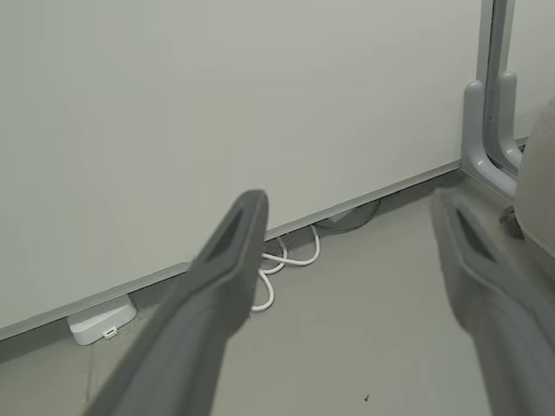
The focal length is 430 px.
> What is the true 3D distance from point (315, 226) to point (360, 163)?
0.174 m or so.
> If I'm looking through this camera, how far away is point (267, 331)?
The camera is 0.694 m from point (267, 331).
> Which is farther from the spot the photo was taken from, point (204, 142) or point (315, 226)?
Point (315, 226).
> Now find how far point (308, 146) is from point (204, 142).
0.163 m
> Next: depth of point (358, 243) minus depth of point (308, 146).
It's 0.112 m farther away.
